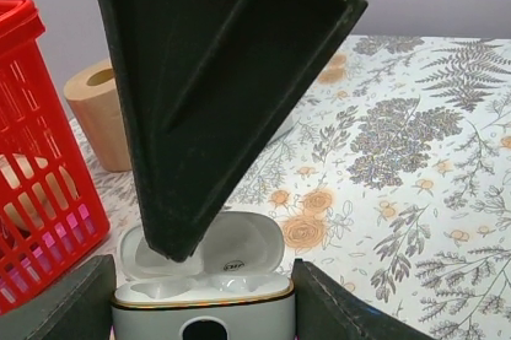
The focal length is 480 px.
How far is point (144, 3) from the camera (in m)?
0.118
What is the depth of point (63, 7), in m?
0.748
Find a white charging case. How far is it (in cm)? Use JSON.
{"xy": [203, 323], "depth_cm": 13.0}
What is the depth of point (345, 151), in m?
0.506
